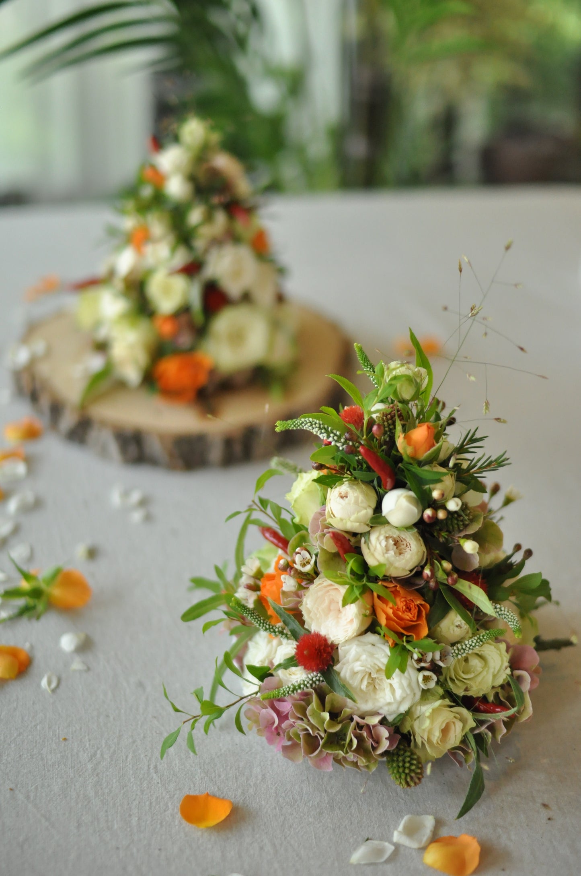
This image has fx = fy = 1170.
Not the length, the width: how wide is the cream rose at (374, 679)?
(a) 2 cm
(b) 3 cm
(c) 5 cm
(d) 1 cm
c
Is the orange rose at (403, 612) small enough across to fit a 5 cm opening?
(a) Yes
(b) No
a
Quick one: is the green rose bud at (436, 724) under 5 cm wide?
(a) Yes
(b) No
a
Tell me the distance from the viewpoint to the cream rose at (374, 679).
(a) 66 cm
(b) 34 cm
a
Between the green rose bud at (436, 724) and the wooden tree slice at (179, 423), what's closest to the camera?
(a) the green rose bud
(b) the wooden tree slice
a
